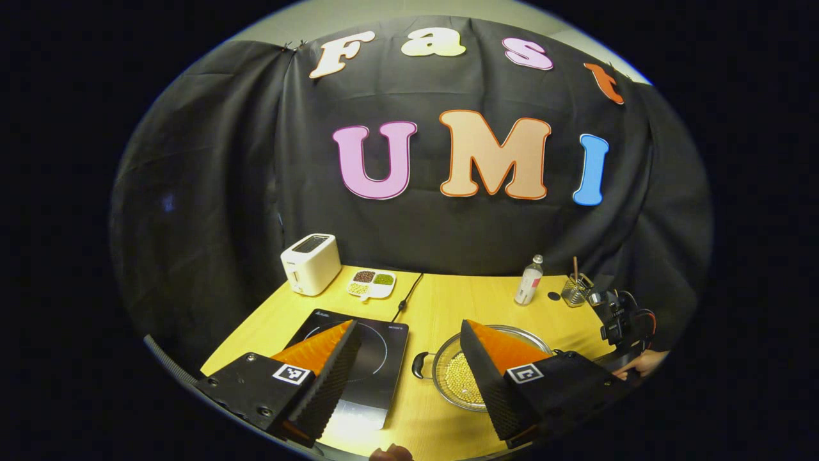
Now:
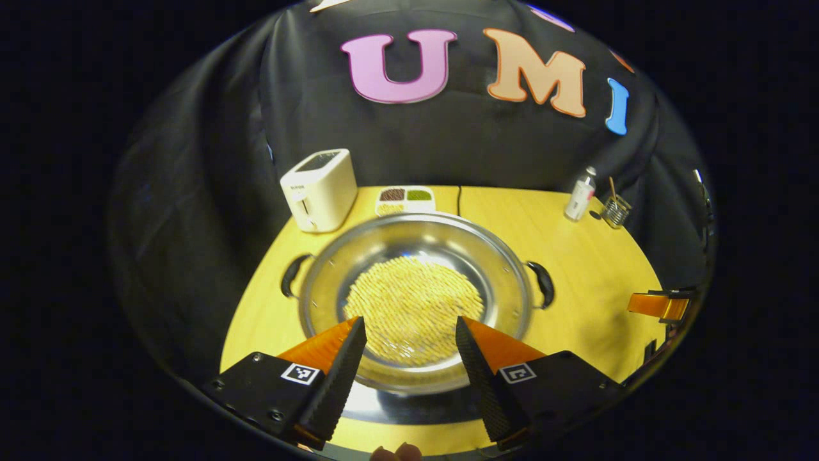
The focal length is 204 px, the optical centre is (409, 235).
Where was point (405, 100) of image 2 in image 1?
[378, 197]
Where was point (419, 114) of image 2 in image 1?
[390, 209]
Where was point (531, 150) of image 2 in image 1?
[488, 239]
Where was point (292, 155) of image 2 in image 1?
[296, 230]
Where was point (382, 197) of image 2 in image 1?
[356, 277]
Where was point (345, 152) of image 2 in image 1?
[332, 238]
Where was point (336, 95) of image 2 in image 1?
[331, 182]
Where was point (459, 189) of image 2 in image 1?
[420, 276]
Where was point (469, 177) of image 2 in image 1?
[433, 265]
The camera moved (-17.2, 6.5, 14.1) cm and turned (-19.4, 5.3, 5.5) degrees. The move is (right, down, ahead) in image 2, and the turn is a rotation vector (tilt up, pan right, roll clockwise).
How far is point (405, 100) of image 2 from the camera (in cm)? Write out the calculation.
Same point in image 1: (378, 197)
Lens distortion: too large to triangulate
Depth by eye ~ 42.5 cm
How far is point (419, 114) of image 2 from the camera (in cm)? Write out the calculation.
Same point in image 1: (390, 209)
Lens distortion: too large to triangulate
Depth by eye ~ 45.2 cm
